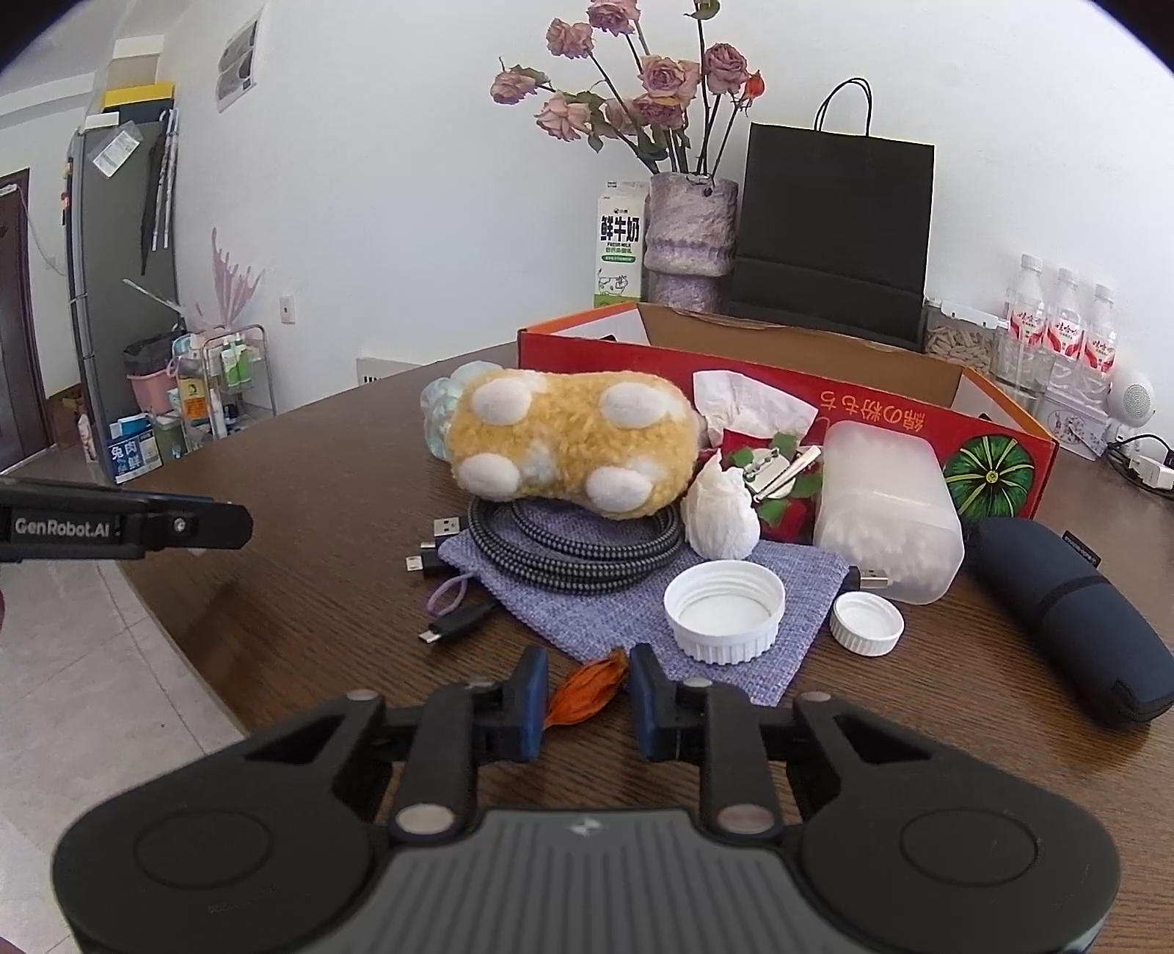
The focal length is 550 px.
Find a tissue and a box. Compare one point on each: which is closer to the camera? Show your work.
Tissue: at (719, 514), depth ≈ 21.1 cm
Box: at (621, 203), depth ≈ 70.6 cm
Comparison: 21.1 < 70.6
Closer to the camera: tissue
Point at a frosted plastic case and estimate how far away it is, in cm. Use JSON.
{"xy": [886, 508], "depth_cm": 20.0}
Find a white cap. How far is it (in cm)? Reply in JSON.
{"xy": [866, 624], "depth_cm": 18.5}
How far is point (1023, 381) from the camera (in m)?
0.483
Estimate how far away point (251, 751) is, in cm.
6.5
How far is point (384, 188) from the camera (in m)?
1.030
